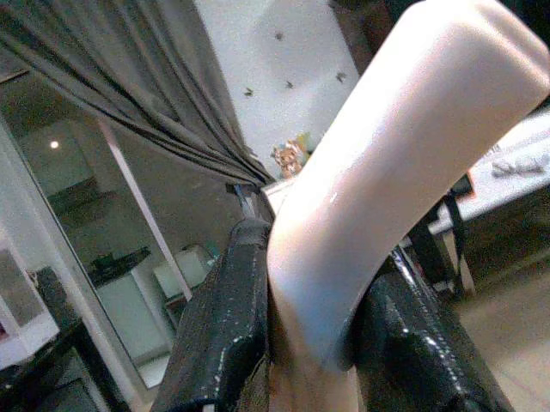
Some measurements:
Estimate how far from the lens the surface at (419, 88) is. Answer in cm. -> 5.8
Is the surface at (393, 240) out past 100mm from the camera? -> No.
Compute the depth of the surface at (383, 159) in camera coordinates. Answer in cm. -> 6.0
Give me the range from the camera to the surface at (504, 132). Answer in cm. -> 6.3
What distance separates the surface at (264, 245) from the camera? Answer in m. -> 0.072
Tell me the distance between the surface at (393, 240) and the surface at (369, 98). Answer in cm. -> 2.6
